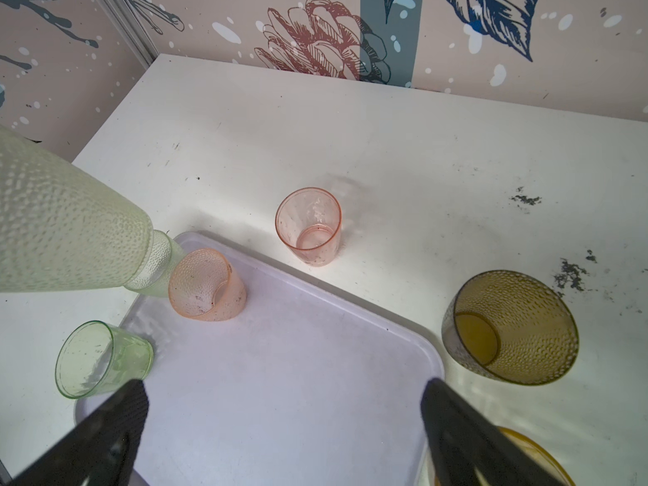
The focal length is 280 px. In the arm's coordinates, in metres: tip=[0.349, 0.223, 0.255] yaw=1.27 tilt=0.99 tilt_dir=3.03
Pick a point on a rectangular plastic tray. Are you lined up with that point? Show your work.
Rectangular plastic tray: pixel (284, 391)
Going straight down, the gripper lands at: (342, 393)
Error right in the picture ≈ -0.064 m
Error up in the picture ≈ 0.003 m
Picture right, in the arm's axes = (cos(yaw), sin(yaw)) = (cos(1.27), sin(1.27)) = (0.296, 0.955)
Picture up, in the arm's axes = (-sin(yaw), cos(yaw)) = (-0.955, 0.296)
Move = error right · picture right + error up · picture up = -0.064 · (0.296, 0.955) + 0.003 · (-0.955, 0.296) = (-0.022, -0.060) m
Goal = tip + move = (0.349, 0.223) + (-0.022, -0.060) = (0.327, 0.163) m
Length of the move = √((-0.022)² + (-0.060)²) = 0.064 m
Lined up (within 0.02 m)? 0.064 ≥ 0.02, so no
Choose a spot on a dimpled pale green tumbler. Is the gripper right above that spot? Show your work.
Dimpled pale green tumbler: pixel (1, 219)
Going straight down, the gripper lands at: (342, 393)
Error right in the picture ≈ -0.109 m
Error up in the picture ≈ 0.058 m
Picture right, in the arm's axes = (cos(yaw), sin(yaw)) = (cos(1.27), sin(1.27)) = (0.296, 0.955)
Picture up, in the arm's axes = (-sin(yaw), cos(yaw)) = (-0.955, 0.296)
Move = error right · picture right + error up · picture up = -0.109 · (0.296, 0.955) + 0.058 · (-0.955, 0.296) = (-0.088, -0.087) m
Goal = tip + move = (0.349, 0.223) + (-0.088, -0.087) = (0.261, 0.136) m
Length of the move = √((-0.088)² + (-0.087)²) = 0.124 m
Lined up (within 0.02 m)? 0.124 ≥ 0.02, so no
